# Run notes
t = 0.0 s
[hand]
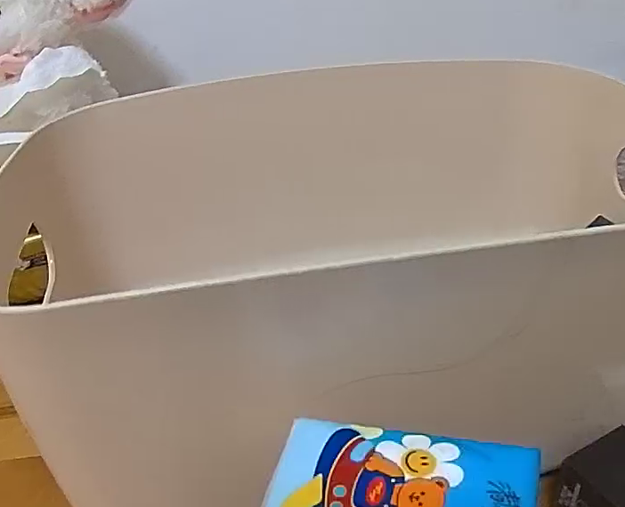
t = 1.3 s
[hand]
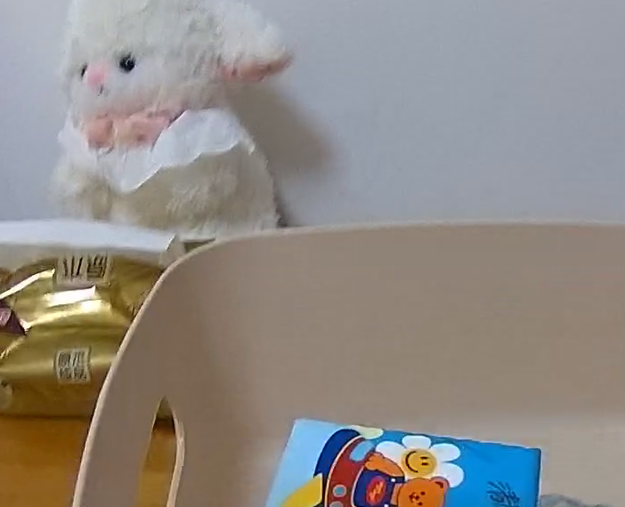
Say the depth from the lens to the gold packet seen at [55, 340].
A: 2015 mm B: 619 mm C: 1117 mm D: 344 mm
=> D
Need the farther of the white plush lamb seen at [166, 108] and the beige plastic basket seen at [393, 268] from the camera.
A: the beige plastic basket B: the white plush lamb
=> B
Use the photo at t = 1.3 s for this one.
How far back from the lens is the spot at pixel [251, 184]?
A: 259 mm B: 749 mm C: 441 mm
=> C
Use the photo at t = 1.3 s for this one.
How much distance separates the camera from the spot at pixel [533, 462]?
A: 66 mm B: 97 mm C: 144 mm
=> C
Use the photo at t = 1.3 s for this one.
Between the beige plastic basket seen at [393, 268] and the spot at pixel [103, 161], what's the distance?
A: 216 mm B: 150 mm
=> A
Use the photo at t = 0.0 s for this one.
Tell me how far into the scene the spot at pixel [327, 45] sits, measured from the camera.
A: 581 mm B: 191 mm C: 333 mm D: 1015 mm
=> A
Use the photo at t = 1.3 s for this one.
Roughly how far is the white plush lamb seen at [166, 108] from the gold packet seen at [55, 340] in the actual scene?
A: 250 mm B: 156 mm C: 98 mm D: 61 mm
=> B
